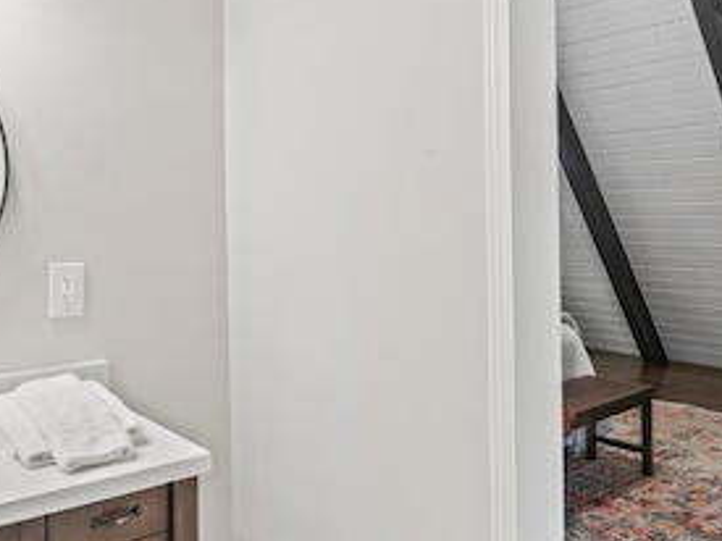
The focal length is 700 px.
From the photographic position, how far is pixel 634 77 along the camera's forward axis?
412 centimetres

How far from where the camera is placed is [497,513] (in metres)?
1.34

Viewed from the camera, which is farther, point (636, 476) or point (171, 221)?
point (636, 476)

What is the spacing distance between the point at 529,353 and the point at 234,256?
1.50 m

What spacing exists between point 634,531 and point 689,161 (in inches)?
84.3

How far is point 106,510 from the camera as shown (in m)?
1.26

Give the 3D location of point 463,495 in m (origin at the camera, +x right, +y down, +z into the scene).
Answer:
(0.18, 0.42, 1.42)

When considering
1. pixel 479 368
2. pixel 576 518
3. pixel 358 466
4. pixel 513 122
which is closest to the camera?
pixel 513 122

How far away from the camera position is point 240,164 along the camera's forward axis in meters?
1.91

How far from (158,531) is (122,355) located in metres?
0.56

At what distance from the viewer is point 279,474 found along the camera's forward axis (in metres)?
1.86

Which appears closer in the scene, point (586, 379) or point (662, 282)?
point (586, 379)

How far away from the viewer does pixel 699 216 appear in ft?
15.1

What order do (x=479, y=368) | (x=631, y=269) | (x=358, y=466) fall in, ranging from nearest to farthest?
1. (x=479, y=368)
2. (x=358, y=466)
3. (x=631, y=269)

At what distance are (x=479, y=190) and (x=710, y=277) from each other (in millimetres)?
4203

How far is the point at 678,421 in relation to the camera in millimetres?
4683

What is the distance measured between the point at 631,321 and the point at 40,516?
5060mm

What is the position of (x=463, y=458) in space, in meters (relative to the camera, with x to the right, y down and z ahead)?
(0.18, 0.35, 1.42)

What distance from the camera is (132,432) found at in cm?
144

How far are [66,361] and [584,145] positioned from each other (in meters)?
3.65

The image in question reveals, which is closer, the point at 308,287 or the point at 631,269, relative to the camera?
the point at 308,287

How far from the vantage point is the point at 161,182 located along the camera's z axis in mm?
1813

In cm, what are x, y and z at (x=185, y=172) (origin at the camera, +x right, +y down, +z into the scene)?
(-49, -27, 186)
